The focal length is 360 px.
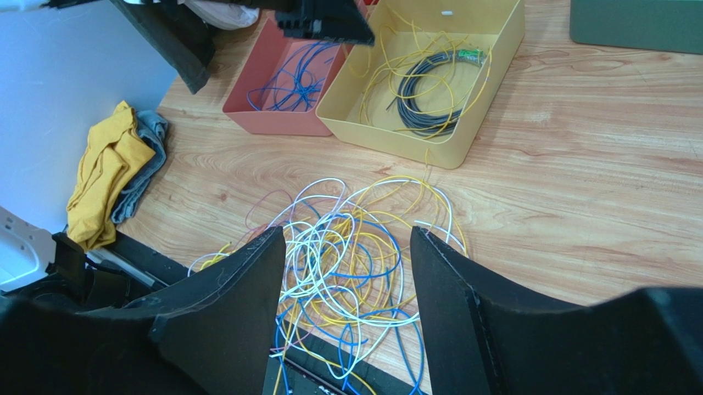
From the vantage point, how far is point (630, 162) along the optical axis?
1.023 feet

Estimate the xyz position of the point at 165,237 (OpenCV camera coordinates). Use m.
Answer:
(-0.294, 0.067, 0.570)

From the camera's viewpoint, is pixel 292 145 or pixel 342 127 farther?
pixel 292 145

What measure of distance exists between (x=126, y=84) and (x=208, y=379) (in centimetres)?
87.4

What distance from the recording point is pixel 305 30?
326mm

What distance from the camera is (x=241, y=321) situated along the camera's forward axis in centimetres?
9.1

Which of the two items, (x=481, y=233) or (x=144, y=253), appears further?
(x=144, y=253)

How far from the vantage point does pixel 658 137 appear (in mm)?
310

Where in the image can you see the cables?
(363, 247)

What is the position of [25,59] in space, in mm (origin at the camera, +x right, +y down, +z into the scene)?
(-579, -247, 633)

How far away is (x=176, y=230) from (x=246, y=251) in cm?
51.4

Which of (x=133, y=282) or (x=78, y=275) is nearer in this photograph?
(x=78, y=275)

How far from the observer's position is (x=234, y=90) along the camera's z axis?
0.552 m

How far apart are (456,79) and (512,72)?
0.064m

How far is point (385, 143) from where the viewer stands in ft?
1.329

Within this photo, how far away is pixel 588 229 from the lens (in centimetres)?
30.6

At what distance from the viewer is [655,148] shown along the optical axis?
30.7 cm

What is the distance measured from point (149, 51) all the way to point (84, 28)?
0.123m
